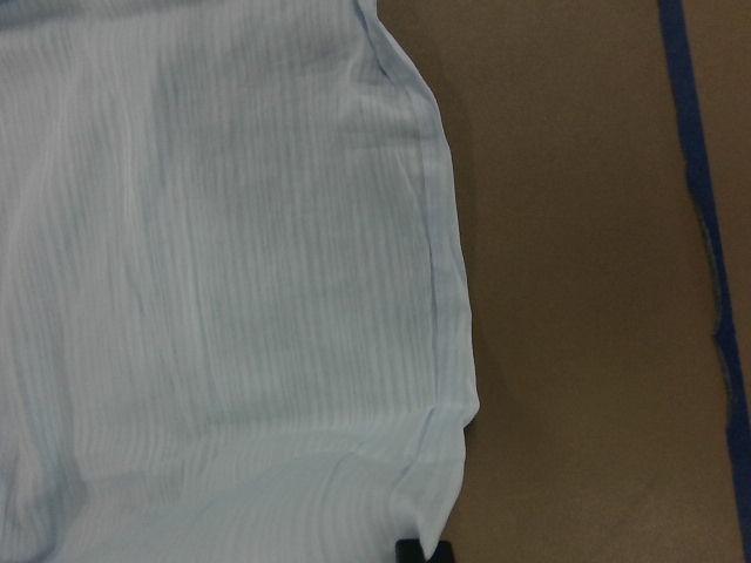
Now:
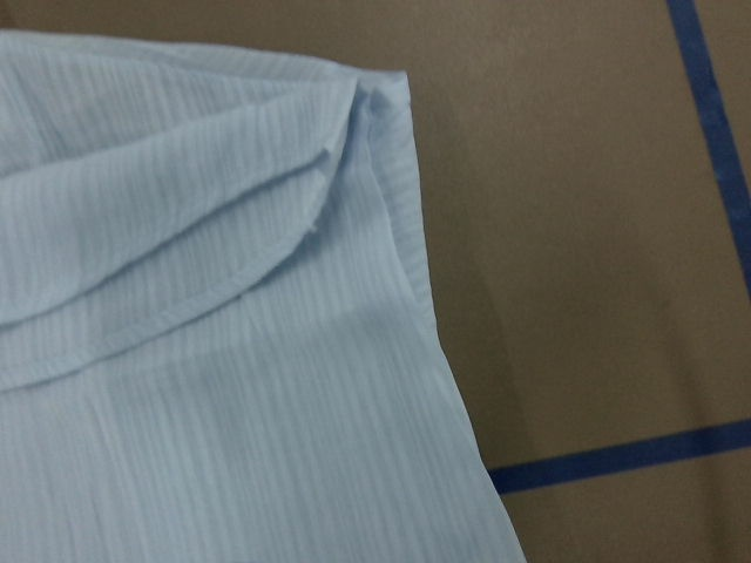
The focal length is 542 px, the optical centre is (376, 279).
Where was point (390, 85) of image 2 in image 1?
out of view
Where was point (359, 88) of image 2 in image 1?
out of view
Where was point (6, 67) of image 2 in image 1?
out of view
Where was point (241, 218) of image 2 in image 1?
out of view
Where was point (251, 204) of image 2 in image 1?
out of view
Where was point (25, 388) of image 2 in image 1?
out of view
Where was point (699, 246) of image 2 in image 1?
out of view
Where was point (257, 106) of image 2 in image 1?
out of view
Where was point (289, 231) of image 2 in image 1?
out of view
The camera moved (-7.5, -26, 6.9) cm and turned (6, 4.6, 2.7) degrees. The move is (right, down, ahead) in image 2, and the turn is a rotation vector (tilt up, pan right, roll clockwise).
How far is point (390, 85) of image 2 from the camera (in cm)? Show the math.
Match in image 1: out of view, so can't triangulate
Depth by eye ≈ 20.1 cm
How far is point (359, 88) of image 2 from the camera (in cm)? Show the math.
Match in image 1: out of view, so can't triangulate
Depth by eye ≈ 20.5 cm
